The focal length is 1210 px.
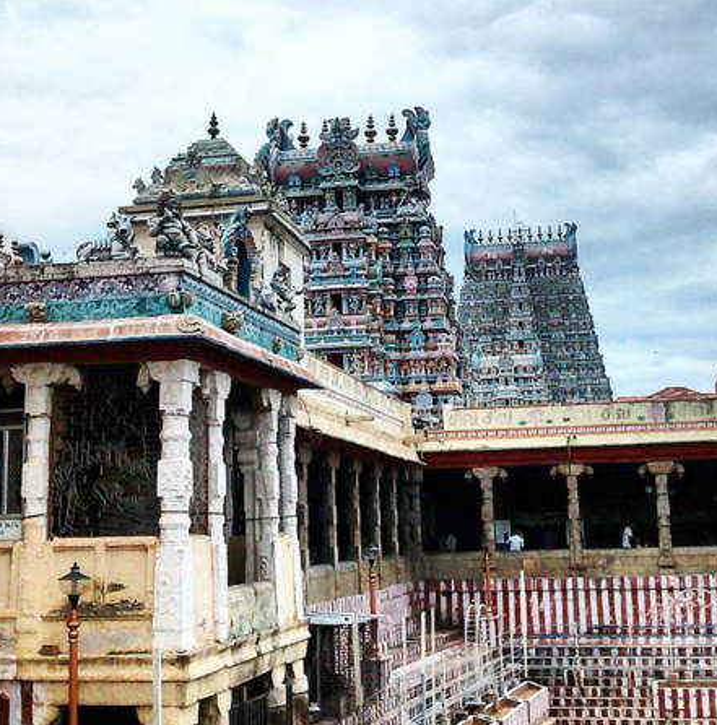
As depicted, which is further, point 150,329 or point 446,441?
point 446,441

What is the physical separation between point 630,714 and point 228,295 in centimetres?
1314

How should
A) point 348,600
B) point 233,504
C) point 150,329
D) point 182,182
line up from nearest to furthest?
point 150,329 < point 233,504 < point 348,600 < point 182,182

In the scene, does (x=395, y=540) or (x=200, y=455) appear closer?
(x=200, y=455)

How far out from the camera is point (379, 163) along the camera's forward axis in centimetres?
4148

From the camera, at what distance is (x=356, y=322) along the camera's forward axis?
37.5 m

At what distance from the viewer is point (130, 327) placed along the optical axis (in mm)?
11172

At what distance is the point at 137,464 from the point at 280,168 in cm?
2950

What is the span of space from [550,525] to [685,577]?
760 centimetres

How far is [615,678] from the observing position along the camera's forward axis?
22526 millimetres

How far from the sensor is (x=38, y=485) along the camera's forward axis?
446 inches

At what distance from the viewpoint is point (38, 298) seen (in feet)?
38.1

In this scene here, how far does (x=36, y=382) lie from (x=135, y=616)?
239 centimetres

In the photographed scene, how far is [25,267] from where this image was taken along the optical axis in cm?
1163

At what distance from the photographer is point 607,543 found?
3222 cm

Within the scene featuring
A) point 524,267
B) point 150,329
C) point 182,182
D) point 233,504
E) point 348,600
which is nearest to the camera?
point 150,329

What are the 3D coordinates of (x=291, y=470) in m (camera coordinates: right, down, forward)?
(-0.79, 1.28, 14.33)

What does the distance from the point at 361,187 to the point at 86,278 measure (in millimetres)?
30452

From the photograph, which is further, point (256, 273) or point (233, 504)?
point (256, 273)

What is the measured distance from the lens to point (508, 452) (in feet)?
88.9

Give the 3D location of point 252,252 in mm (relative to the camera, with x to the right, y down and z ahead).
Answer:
(-1399, -1455, 15991)

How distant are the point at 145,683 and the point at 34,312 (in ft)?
11.7

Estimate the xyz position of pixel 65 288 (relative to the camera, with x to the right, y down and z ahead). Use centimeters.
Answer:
(-279, -71, 1155)
